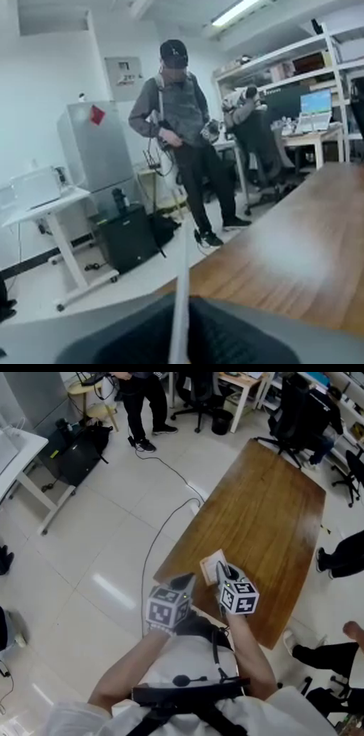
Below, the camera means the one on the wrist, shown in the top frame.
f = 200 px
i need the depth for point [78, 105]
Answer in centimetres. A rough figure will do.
165 centimetres.
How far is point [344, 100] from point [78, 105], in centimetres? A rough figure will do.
285 centimetres.
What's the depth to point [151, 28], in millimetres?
2419 millimetres.
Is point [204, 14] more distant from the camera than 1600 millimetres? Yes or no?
Yes.
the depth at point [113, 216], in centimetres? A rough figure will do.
157 centimetres.
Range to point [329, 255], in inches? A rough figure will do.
10 inches.
